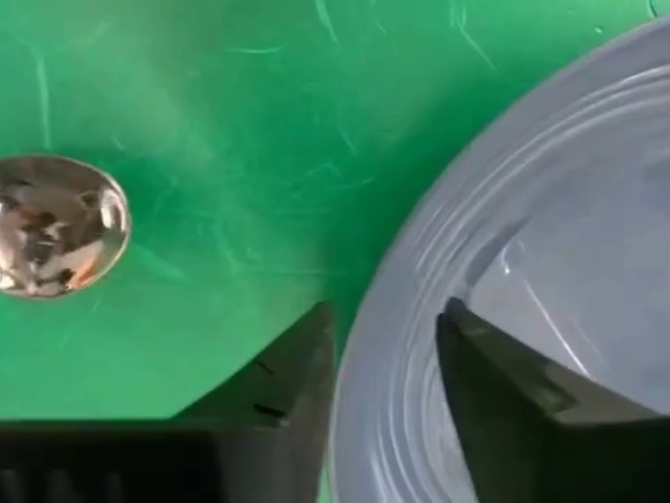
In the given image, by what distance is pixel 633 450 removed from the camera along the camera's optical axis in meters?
0.04

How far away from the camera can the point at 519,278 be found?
5.69 inches

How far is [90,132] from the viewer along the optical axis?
0.439 ft

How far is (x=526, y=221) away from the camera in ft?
0.46

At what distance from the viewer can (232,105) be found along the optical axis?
5.25 inches

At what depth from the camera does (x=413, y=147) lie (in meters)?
0.14

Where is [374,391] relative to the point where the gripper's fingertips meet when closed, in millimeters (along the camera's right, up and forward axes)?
(-2, -27, 37)

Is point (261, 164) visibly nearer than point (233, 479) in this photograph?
No

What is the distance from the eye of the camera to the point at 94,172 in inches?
5.00

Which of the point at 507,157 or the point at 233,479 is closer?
the point at 233,479

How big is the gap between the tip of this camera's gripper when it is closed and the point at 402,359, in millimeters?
42

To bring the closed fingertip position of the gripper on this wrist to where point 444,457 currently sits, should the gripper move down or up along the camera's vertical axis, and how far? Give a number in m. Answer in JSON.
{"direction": "down", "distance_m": 0.052}

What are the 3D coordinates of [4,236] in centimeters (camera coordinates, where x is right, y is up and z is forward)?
(-9.1, 0.4, 12.9)

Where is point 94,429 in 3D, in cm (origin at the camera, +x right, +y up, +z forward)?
(-1.9, -1.4, 3.6)

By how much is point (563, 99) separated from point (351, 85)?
6.3cm

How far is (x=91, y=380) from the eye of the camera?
151 millimetres

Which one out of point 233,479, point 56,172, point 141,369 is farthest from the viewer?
point 141,369

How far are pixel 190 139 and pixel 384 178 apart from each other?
0.192 ft

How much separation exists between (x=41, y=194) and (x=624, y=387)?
193 millimetres

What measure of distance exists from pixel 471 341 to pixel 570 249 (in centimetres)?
8.2

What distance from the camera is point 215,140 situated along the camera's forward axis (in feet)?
0.45

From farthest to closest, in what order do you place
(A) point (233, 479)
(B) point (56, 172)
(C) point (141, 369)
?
(C) point (141, 369), (B) point (56, 172), (A) point (233, 479)

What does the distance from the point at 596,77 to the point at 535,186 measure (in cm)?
3.5

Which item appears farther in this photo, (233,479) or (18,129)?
(18,129)

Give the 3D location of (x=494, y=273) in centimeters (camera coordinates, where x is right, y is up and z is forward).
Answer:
(5.1, -0.7, 14.4)

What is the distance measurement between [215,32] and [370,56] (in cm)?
4.4

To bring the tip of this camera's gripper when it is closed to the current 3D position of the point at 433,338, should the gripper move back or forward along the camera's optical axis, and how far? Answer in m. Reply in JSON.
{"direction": "forward", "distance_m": 0.037}
